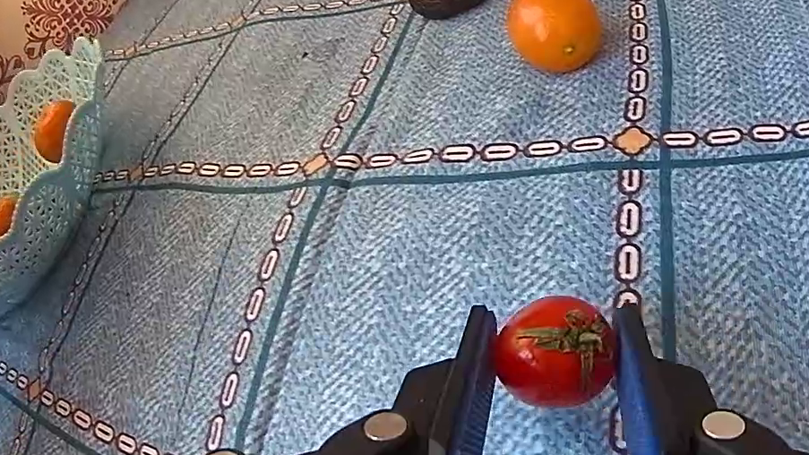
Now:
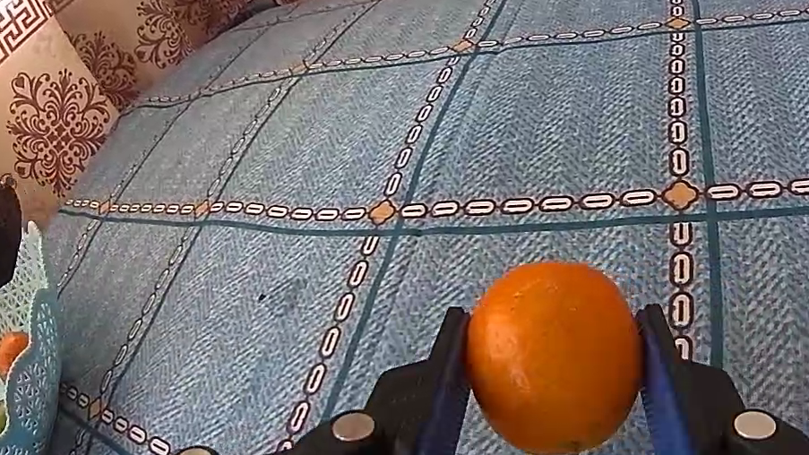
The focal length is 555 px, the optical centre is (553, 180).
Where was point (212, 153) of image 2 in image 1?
out of view
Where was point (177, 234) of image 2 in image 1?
[214, 42]
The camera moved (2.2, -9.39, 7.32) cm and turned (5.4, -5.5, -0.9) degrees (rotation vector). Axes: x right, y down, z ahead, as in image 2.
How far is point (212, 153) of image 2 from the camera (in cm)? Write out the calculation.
Match in image 1: out of view, so can't triangulate
Depth ~ 30.5 cm
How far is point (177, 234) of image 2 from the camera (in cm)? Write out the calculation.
Match in image 1: (214, 42)
Lens distortion: too large to triangulate
Depth ~ 25.9 cm
